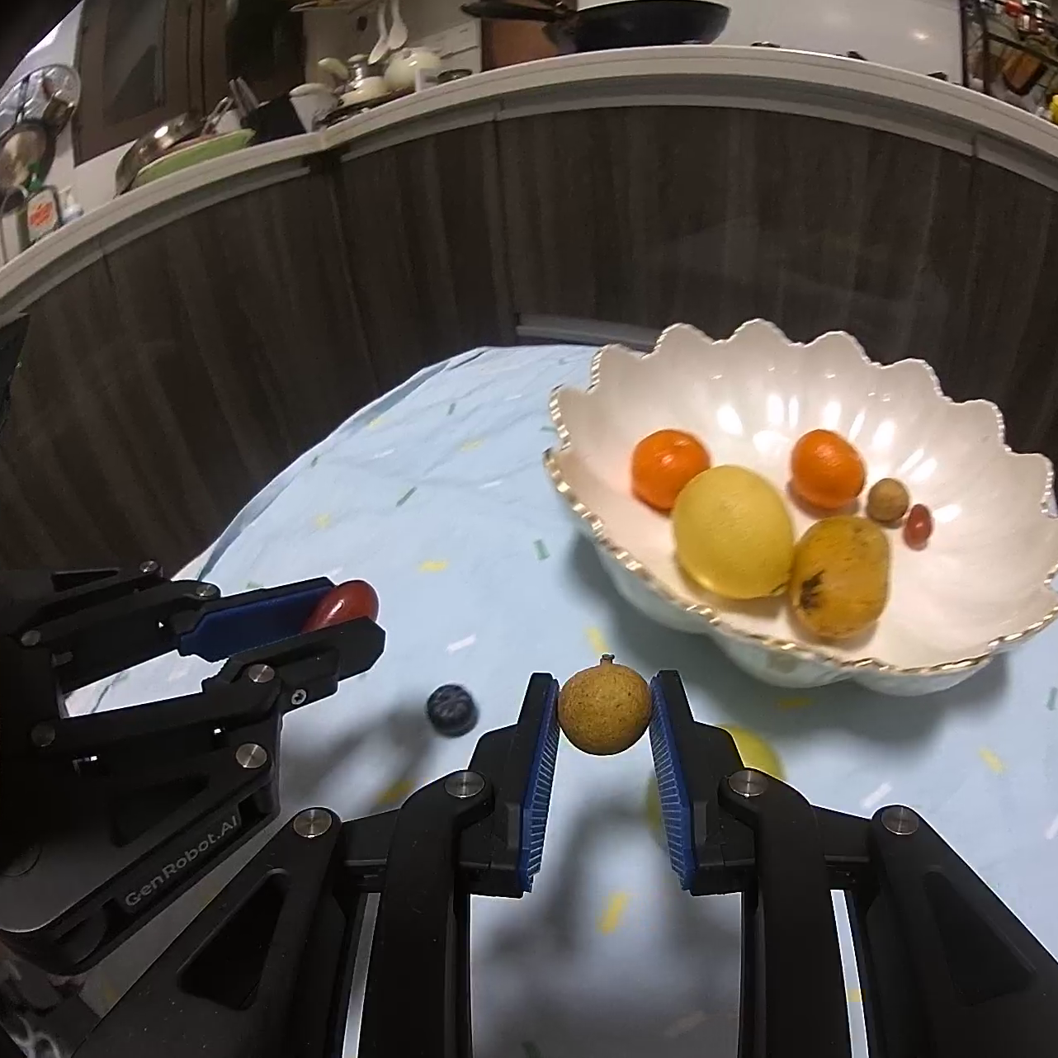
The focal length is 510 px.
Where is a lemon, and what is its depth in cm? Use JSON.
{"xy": [729, 519], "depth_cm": 20.6}
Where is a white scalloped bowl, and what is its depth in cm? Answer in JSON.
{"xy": [968, 597], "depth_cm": 21.3}
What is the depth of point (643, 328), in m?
0.639
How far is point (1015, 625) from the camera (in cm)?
15.5
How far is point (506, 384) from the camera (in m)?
0.410
